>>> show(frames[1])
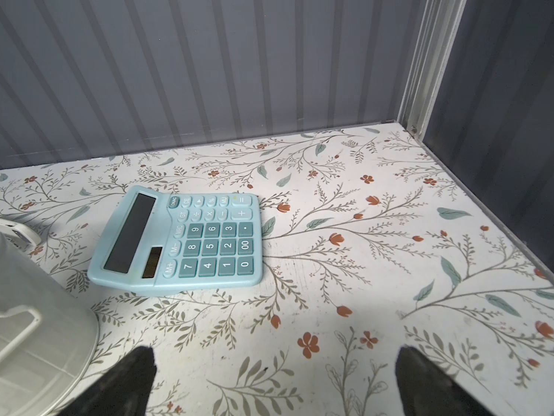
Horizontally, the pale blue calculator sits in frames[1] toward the left.
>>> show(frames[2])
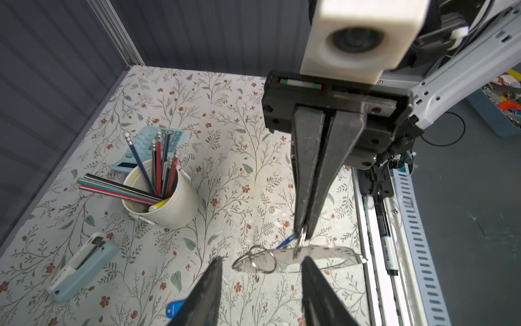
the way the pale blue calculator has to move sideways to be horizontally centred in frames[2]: right.
